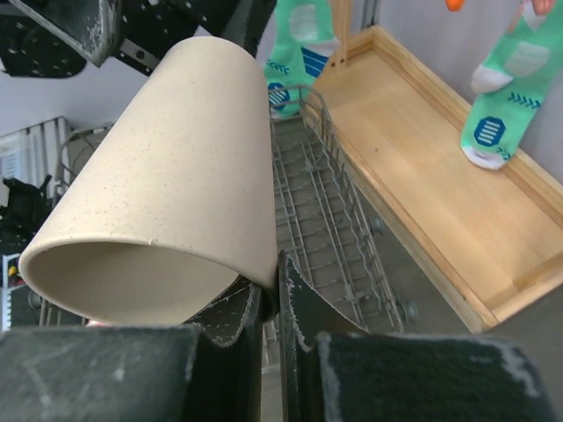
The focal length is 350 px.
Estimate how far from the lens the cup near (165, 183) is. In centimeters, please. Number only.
10.3
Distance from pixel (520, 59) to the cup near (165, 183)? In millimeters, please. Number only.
516
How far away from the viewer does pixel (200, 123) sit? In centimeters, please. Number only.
12.8
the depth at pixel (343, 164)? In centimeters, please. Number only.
51.0
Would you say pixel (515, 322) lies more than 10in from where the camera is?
Yes
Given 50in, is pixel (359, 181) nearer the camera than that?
Yes
